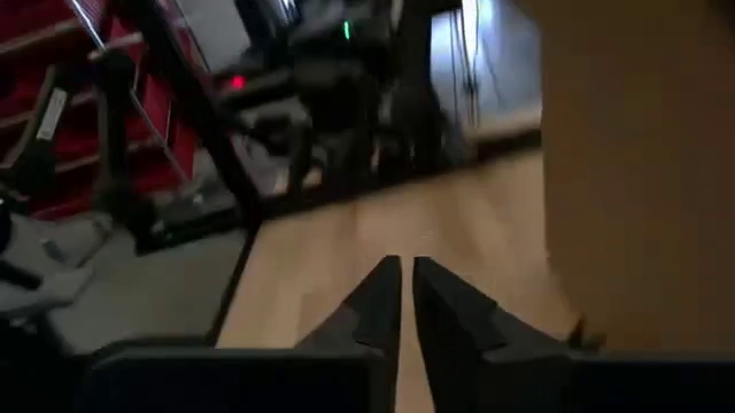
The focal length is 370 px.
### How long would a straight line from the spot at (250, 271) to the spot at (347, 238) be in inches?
~7.0 inches.

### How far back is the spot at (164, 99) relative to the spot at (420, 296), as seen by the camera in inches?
~86.3 inches.

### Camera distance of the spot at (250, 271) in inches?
~25.7 inches.

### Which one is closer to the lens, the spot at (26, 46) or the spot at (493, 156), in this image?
The spot at (493, 156).

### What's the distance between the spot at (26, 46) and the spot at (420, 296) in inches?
~97.0 inches.

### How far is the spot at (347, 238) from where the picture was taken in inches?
~25.7 inches.

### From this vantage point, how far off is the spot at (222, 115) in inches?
~23.8 inches.

